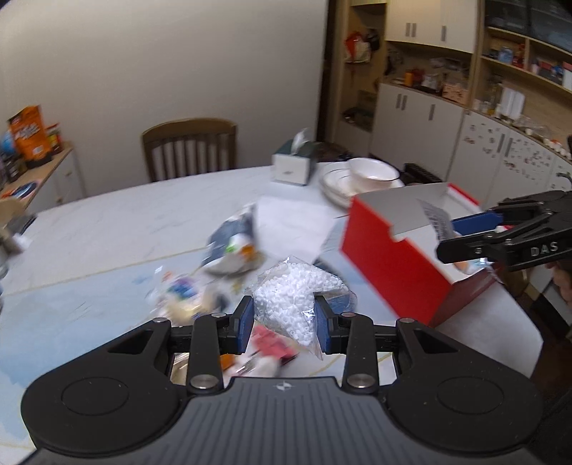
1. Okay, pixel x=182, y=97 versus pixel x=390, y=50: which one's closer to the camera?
pixel x=182, y=97
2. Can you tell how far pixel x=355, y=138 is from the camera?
287.2 cm
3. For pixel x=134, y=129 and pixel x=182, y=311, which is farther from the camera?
pixel x=134, y=129
